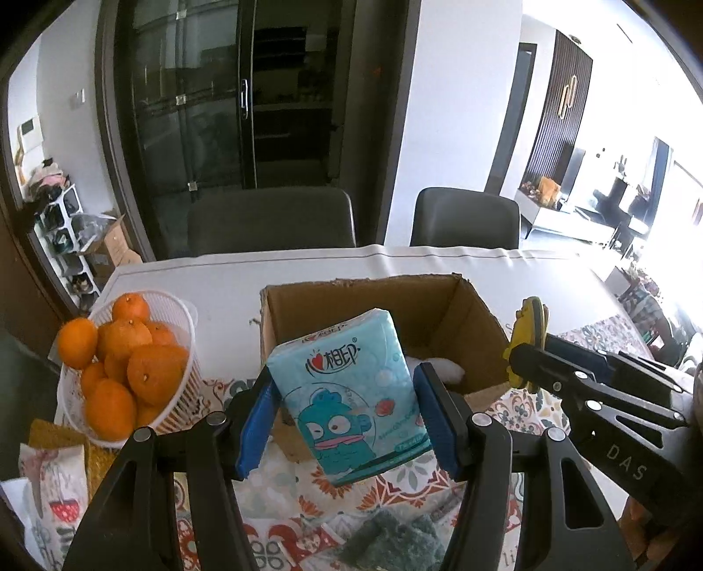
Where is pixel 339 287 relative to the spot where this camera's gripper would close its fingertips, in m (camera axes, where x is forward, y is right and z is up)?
(0.154, -0.009, 0.046)

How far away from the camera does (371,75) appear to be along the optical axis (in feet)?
3.454

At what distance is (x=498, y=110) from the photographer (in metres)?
1.035

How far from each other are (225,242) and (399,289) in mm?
415

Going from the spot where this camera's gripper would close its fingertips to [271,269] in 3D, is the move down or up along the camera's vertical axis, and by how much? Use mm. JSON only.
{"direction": "up", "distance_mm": 93}

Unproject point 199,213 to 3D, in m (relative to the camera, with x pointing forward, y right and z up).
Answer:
(0.496, -0.320, 0.183)

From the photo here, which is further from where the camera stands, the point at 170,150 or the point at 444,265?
the point at 170,150

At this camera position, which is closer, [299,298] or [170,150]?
[299,298]

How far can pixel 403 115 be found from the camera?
105.7 cm

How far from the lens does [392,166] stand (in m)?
1.256

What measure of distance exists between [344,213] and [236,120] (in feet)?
3.273

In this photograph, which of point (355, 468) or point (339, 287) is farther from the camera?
point (339, 287)

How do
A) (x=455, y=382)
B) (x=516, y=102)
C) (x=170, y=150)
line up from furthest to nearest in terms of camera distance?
(x=516, y=102) > (x=170, y=150) > (x=455, y=382)

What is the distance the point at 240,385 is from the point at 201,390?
0.062 metres

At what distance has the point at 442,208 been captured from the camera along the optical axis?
63.0 centimetres

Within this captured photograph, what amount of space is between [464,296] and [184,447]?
315 millimetres

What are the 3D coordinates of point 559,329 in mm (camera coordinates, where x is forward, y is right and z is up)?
(462, 468, -67)

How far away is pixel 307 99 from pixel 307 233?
9.816ft

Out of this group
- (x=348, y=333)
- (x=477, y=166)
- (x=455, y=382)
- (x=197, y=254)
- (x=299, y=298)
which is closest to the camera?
(x=348, y=333)

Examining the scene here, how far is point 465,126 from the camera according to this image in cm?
111.5

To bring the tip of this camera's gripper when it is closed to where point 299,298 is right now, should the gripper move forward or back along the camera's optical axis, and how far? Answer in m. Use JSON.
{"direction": "forward", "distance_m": 0.153}

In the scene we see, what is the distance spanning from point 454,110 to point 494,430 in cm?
147.9

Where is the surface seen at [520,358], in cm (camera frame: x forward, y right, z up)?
(12.4, 9.5, -3.3)

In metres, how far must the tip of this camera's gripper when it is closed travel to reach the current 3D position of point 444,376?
0.221

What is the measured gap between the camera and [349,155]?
1.401 meters

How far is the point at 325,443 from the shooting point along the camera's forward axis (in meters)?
0.101

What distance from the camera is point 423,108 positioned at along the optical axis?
1.035 m
